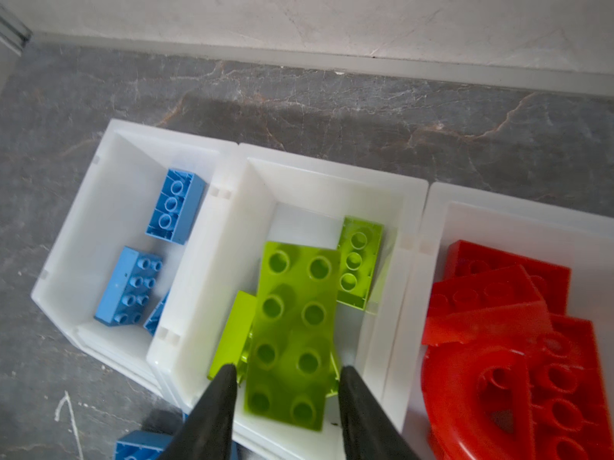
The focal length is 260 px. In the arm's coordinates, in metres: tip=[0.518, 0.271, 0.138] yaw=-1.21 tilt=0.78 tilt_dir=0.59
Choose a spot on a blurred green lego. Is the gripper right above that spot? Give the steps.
Blurred green lego: pixel (294, 338)
Where the gripper would land: (285, 377)
Offset right in the picture ~ 0.005 m
Offset up in the picture ~ 0.012 m
Picture right, in the arm's axes = (cos(yaw), sin(yaw)) = (cos(-1.21), sin(-1.21)) = (0.353, -0.936)
Picture up, in the arm's axes = (-sin(yaw), cos(yaw)) = (0.936, 0.353)
Move = offset right * picture right + offset up * picture up = 0.005 * (0.353, -0.936) + 0.012 * (0.936, 0.353) = (0.013, 0.000) m
New position = tip + move = (0.518, 0.271) + (0.013, 0.000) = (0.531, 0.271) m
Length of the move = sqrt(0.013**2 + 0.000**2) = 0.013 m
Lined up (within 0.02 m)? 0.013 < 0.02, so yes
